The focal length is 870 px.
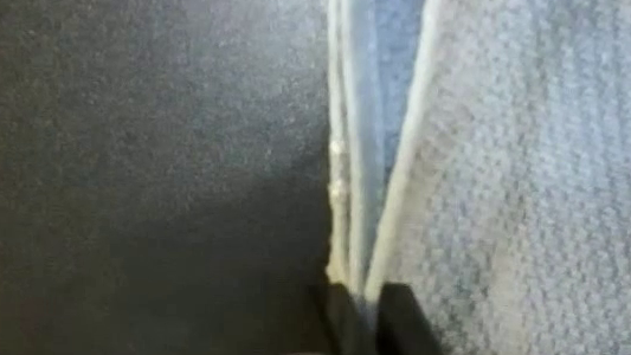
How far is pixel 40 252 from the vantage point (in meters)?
0.300

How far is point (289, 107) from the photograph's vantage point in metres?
0.295

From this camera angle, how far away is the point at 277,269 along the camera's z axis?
0.976ft

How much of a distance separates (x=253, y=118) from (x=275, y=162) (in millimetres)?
16

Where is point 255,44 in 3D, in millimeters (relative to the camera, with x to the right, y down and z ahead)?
(-21, -44, 295)

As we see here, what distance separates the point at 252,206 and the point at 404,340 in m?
0.154

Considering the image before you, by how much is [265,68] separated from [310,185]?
4.2cm

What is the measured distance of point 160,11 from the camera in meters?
0.295

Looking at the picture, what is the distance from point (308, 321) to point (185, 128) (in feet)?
0.258

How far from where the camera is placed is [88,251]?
0.982 feet

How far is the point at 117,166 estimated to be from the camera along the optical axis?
29.8 centimetres

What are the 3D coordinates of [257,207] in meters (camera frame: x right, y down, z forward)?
(-0.020, 0.010, 0.297)

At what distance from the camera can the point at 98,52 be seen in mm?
296

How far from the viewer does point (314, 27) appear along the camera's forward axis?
0.294 meters

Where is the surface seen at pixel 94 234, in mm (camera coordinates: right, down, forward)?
(-78, 20, 299)

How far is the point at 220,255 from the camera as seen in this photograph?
0.977 feet

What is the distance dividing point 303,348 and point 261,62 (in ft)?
0.323
